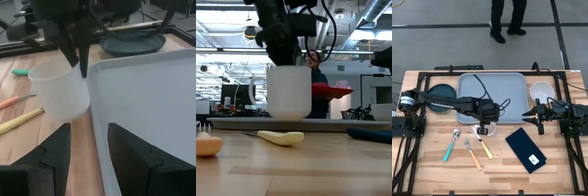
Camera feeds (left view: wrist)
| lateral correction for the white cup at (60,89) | Left by 2.8 centimeters |
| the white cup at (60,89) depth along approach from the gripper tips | 14.6 centimeters |
